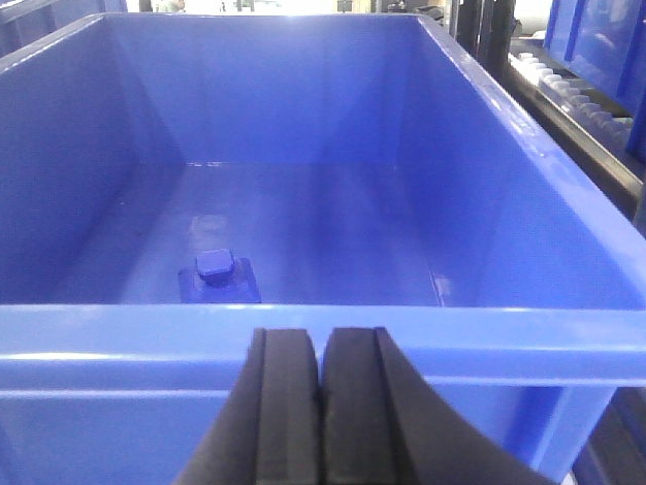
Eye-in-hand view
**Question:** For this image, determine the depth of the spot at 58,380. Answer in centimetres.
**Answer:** Around 13 centimetres

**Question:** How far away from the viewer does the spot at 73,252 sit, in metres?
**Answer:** Around 0.44 metres

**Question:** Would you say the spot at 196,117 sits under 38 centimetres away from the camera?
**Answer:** No

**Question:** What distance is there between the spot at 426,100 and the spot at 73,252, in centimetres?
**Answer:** Around 33 centimetres

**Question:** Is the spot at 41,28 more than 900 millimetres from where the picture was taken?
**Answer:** No

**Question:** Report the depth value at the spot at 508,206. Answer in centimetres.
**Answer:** Around 27 centimetres

